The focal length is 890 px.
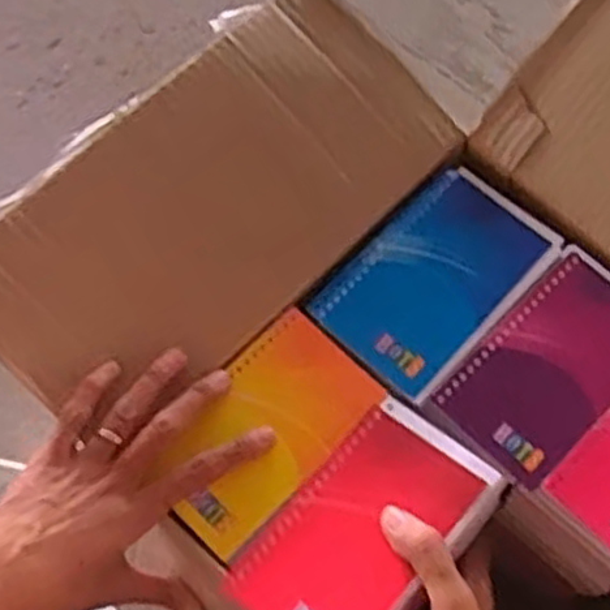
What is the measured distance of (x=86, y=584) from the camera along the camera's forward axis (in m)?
0.455

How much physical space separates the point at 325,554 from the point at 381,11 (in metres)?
1.335

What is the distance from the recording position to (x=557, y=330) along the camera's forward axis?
515 millimetres

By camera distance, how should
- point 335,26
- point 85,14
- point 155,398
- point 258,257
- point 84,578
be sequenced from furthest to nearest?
1. point 85,14
2. point 258,257
3. point 335,26
4. point 155,398
5. point 84,578

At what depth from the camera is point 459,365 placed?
51.0 centimetres

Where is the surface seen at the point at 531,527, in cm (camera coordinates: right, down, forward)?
(14.0, 13.7, 52.9)

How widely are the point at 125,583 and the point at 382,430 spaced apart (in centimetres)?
16.3

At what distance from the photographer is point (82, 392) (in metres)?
0.489

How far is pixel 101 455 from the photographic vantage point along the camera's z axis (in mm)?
481

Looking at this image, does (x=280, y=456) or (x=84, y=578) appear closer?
(x=84, y=578)

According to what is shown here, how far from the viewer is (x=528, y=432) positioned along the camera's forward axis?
1.626 feet

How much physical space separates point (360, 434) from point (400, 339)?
0.223 feet

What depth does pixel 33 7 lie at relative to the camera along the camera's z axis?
5.328 ft

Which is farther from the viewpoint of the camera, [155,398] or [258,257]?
[258,257]

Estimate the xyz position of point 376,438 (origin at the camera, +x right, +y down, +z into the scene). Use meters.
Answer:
(0.040, 0.075, 0.489)

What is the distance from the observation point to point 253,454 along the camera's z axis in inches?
19.49

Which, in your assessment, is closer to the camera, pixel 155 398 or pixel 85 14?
pixel 155 398

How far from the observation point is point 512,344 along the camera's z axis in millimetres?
512

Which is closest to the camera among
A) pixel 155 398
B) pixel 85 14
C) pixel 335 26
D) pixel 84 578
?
pixel 84 578

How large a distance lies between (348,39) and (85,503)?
323 mm

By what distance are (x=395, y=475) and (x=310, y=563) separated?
65 mm

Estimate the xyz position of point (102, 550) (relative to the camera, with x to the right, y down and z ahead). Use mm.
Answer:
(-105, 128, 459)

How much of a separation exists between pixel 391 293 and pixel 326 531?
152 mm
